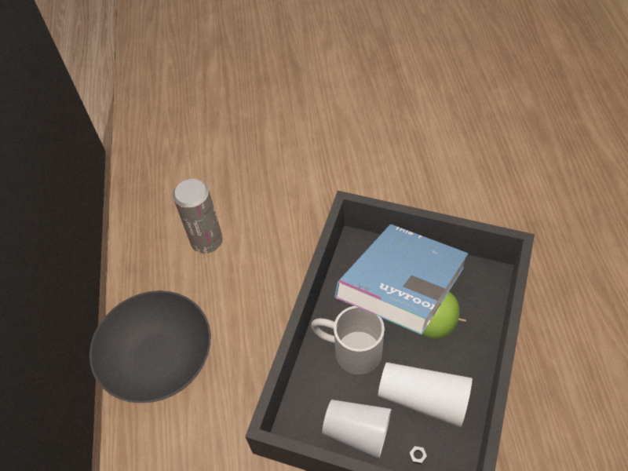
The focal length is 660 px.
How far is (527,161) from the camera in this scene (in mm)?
1138

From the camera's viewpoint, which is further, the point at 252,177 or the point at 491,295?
the point at 252,177

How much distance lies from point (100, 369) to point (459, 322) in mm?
518

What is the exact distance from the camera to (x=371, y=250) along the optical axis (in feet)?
3.10

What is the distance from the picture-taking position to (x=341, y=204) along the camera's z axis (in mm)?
1014

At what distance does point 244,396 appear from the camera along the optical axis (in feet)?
3.05

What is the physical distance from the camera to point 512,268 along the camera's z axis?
3.342ft

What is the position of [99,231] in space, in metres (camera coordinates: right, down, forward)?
(-0.641, -0.013, 1.980)

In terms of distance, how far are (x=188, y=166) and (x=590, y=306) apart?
0.70 meters

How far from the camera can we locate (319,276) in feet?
3.19

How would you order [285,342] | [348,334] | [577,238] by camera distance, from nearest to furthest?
[285,342]
[348,334]
[577,238]

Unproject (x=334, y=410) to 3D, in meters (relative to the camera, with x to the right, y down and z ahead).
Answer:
(0.027, 0.224, 0.852)

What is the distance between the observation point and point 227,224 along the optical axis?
3.594 feet

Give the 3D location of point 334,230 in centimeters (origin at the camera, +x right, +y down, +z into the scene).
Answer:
(3.2, -0.8, 100.9)

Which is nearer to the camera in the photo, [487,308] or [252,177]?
[487,308]

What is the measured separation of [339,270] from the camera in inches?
40.65

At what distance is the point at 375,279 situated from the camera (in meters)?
0.89

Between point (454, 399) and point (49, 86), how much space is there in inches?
53.69

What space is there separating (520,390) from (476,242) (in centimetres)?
22.5

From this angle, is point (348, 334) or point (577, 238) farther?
point (577, 238)

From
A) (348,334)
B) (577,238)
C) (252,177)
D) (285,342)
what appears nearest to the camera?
(285,342)

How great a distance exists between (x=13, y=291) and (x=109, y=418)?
20.72 inches

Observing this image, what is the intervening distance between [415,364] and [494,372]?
10.9 cm
